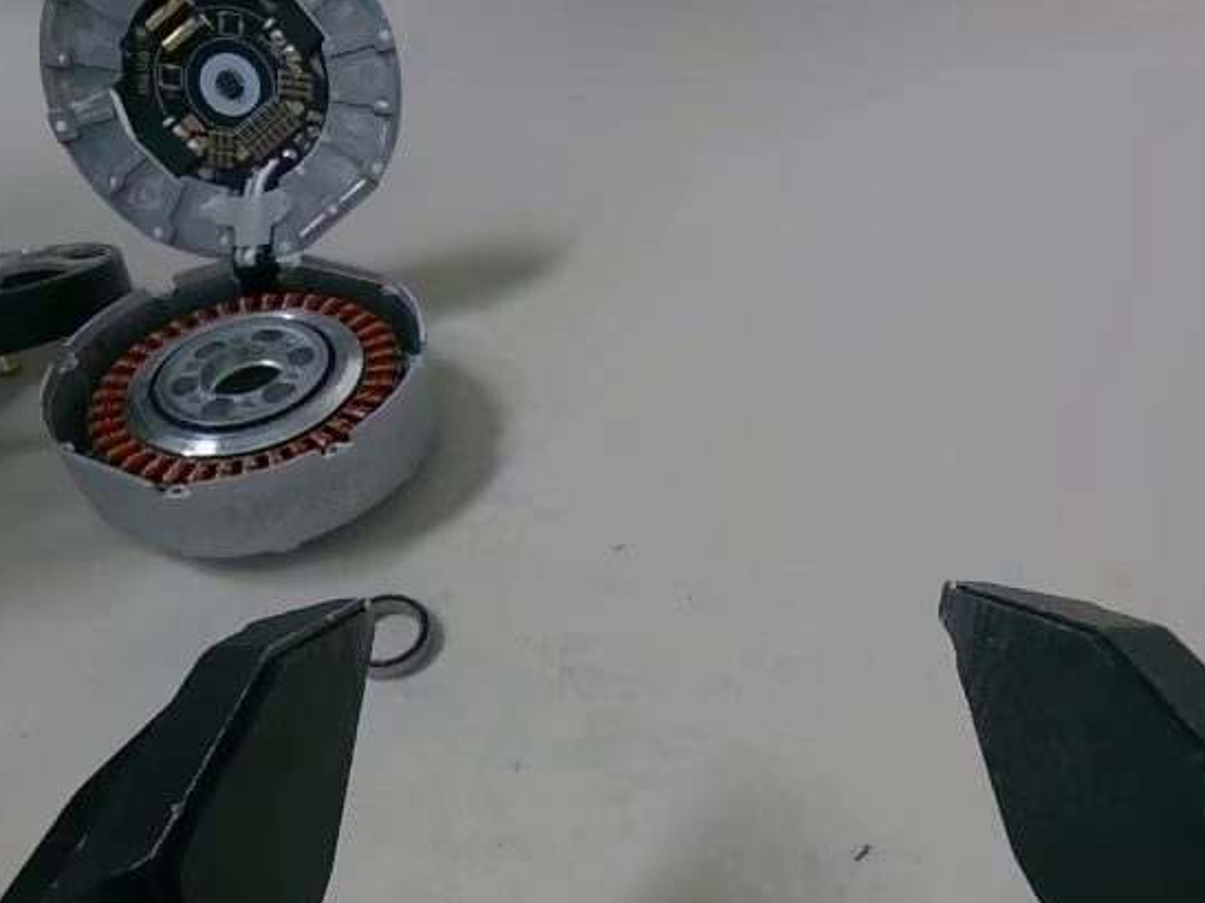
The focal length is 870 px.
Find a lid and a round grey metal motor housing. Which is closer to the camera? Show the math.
Lid: pixel (232, 120), depth ≈ 23.4 cm
Round grey metal motor housing: pixel (272, 509), depth ≈ 19.1 cm
Compare the depths: 19.1 < 23.4
Answer: round grey metal motor housing
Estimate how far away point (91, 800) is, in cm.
6.2
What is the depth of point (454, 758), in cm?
16.8
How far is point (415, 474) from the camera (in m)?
0.221
